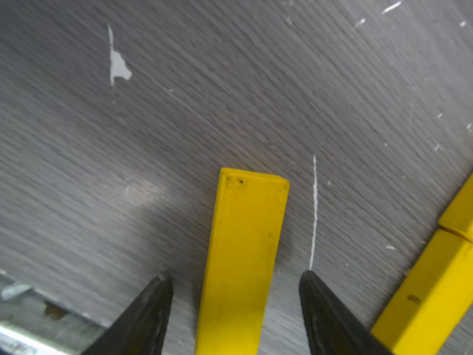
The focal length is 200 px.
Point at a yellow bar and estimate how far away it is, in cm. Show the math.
Pixel: (251, 197)
Edge pixels: (207, 260), (272, 271)
Size in the image = sqrt((272 - 207)^2 + (271 - 260)^2) = 66 px
Actual size ≈ 2.7 cm
Distance from the camera = focal length * actual size / size in the image = 200 * 2.7 / 66 = 8.2 cm
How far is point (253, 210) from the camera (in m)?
0.08
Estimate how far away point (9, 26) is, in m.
0.07
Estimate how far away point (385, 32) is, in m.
0.09
